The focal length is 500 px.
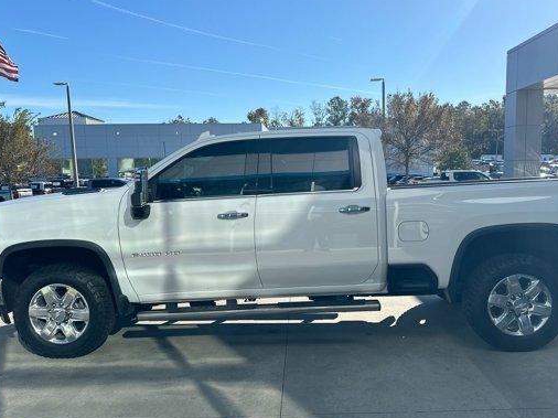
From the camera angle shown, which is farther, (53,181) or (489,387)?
(53,181)

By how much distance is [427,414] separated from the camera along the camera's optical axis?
3.42m

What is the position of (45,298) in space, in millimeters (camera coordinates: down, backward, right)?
(804, -4577, -2089)

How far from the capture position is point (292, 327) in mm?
5383

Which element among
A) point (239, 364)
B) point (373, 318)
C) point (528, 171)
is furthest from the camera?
point (528, 171)

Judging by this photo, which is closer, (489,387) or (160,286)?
(489,387)

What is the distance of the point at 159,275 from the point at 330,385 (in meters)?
1.78

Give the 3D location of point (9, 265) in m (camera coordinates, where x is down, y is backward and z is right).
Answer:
(0.51, -4.64, -2.44)

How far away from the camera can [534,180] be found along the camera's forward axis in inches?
175

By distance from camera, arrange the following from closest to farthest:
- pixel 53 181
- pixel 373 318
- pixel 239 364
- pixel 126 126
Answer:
pixel 239 364 → pixel 373 318 → pixel 53 181 → pixel 126 126

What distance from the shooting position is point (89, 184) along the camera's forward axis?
68.3 feet

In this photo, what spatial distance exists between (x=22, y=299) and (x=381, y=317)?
3.65m

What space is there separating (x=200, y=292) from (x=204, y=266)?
0.26 metres

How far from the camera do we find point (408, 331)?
5147 mm

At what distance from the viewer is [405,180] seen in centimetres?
2182

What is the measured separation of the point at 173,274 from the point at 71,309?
999mm

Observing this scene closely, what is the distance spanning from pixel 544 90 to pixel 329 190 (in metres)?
16.9

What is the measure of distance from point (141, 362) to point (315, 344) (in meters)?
1.63

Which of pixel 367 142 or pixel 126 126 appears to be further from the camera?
pixel 126 126

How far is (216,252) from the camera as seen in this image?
4443 millimetres

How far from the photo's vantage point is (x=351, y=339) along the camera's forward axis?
4955 millimetres

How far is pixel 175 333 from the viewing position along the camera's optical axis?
17.5 ft

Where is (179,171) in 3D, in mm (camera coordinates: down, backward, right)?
(-336, -4555, -895)
